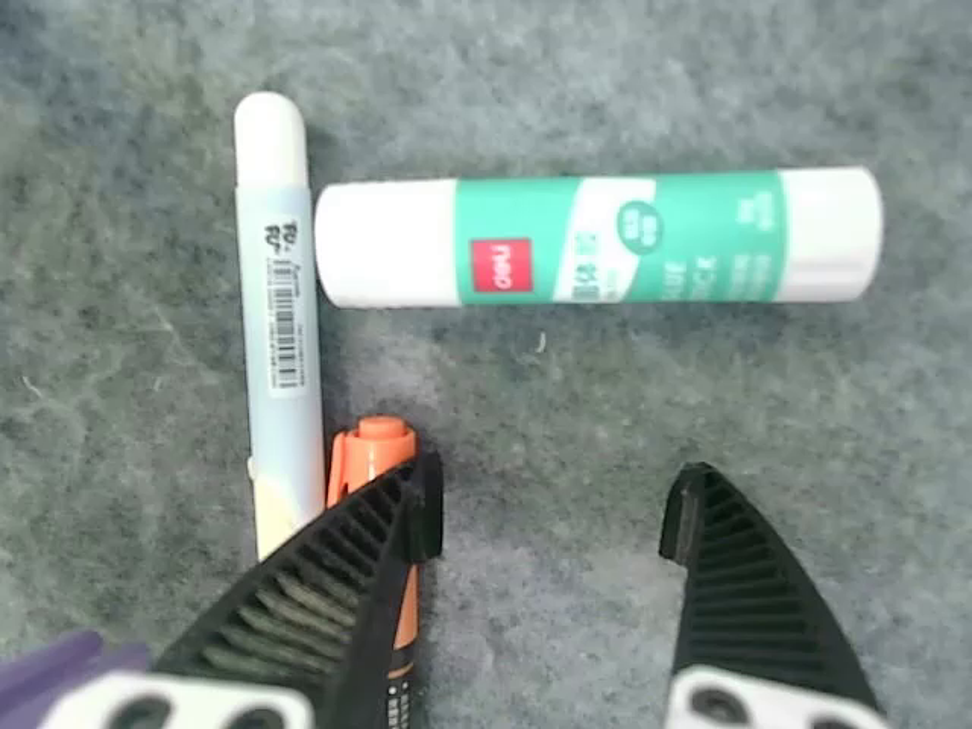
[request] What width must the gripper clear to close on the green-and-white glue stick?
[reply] It's about 1.8 centimeters across.
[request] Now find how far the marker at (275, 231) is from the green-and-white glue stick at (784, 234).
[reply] 7.9 centimeters
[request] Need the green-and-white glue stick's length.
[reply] Around 8.2 centimeters, longest side.
